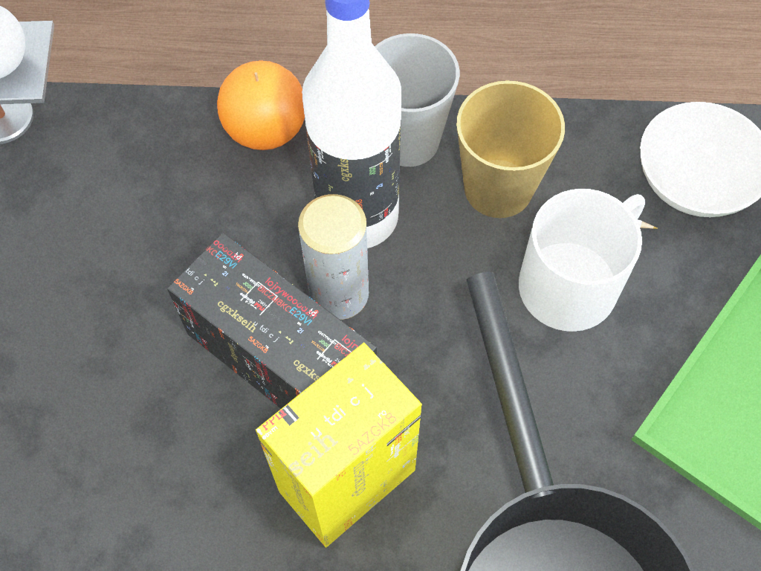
In camera coordinates, the cup at [507, 140] has a depth of 0.931 m.
The box at [259, 322] is at a depth of 0.782 m.
The point at [743, 120] appears at a camera distance of 0.928 m.
Measured from the camera, the mug at [581, 252] is 0.911 m away.
The camera is separated from the point at [27, 537] by 0.805 m.
The straight-line distance between the mug at [581, 252] and the cup at [507, 140] is 0.125 m.
The vector from the box at [259, 322] to the point at [702, 431] has a length of 0.380 m.
